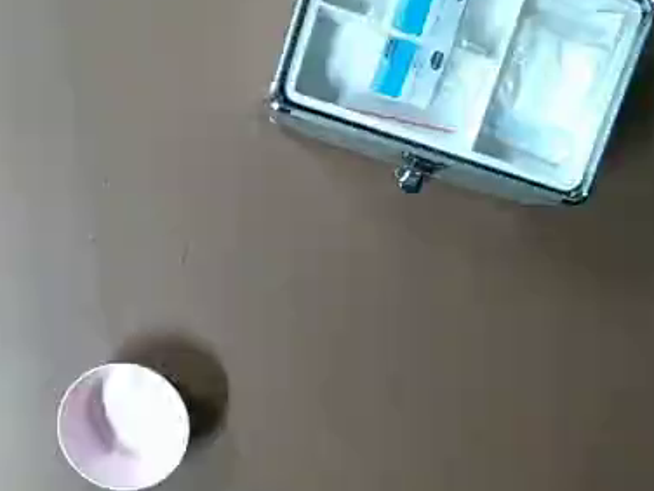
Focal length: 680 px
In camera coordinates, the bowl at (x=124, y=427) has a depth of 624 millimetres.
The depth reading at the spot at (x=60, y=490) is 624 millimetres.
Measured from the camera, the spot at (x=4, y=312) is 609 millimetres away.
